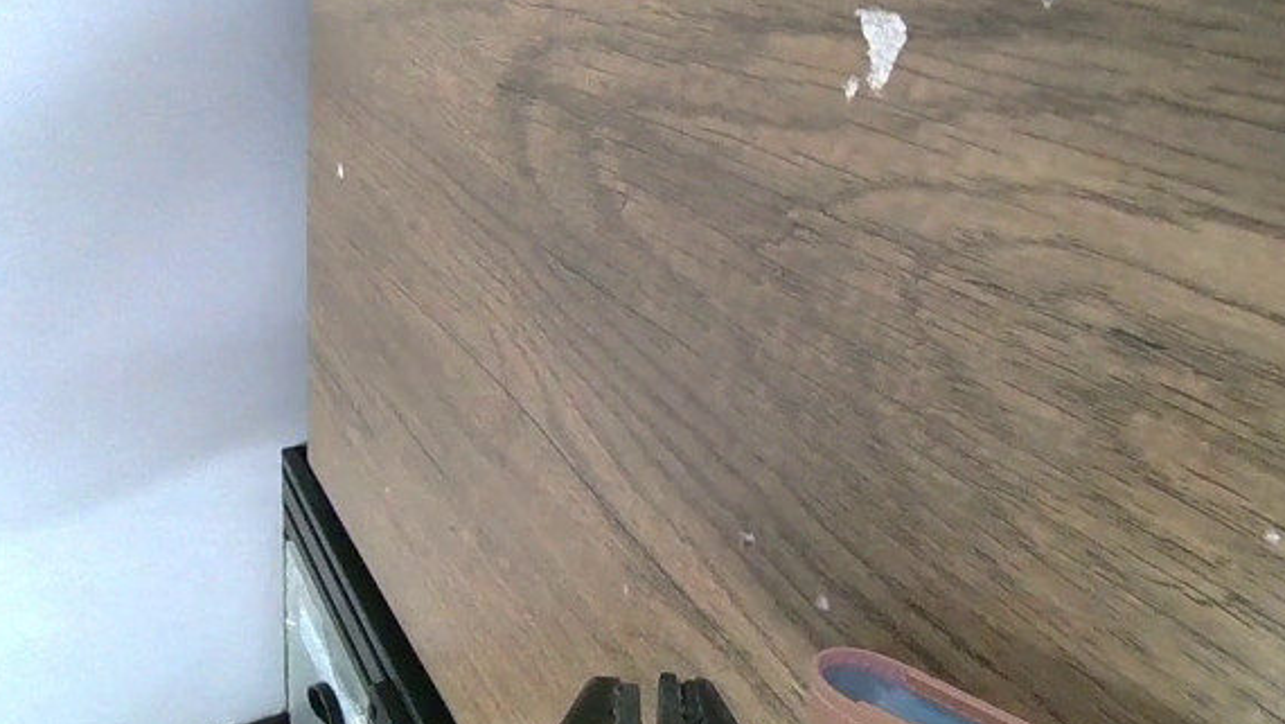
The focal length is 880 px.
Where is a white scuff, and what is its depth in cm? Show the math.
Position in the image: (887, 32)
Edge pixels: (879, 11), (890, 77)
Size in the image = sqrt((890 - 879)**2 + (77 - 11)**2) = 67 px
Physical size ~ 1.2 cm
Depth = focal length * physical size / size in the image = 880 * 1.2 / 67 = 15.8 cm
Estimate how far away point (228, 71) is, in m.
0.474
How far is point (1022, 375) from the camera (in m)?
0.148
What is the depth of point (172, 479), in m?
0.590
